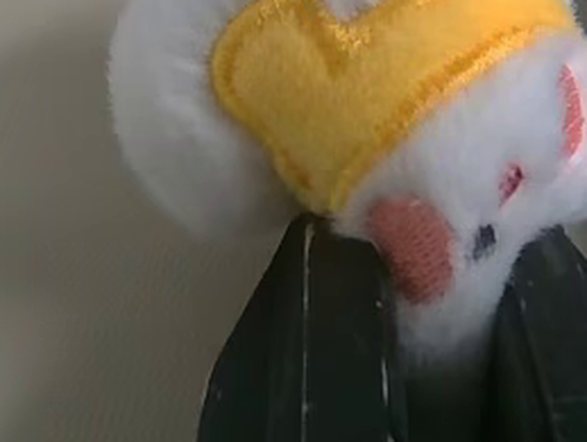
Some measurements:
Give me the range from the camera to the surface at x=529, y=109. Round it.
3 in
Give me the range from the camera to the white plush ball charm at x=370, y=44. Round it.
3 in
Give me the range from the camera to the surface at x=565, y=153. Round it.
3 in
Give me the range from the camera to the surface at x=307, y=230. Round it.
3 in
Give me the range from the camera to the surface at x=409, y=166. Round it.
3 in
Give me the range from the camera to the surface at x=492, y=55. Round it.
3 in
